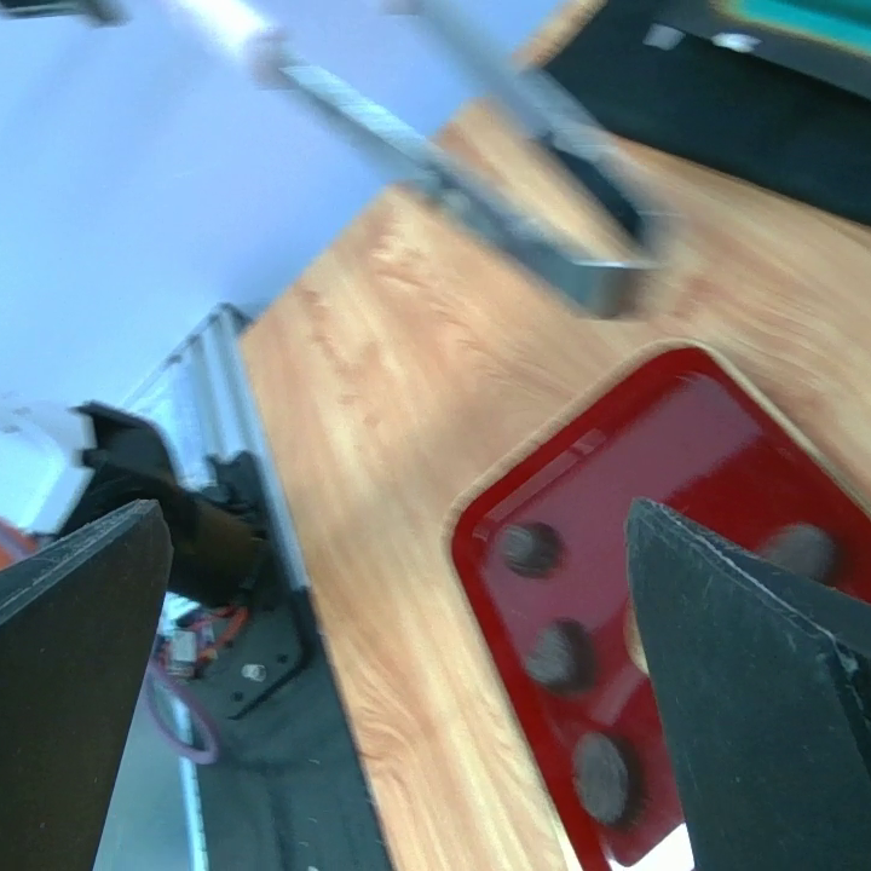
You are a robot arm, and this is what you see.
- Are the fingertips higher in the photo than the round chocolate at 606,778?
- yes
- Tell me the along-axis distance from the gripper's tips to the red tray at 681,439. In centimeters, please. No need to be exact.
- 15 cm
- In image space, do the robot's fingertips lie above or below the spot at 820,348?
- below
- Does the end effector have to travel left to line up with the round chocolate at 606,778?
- no
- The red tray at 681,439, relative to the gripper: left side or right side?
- right
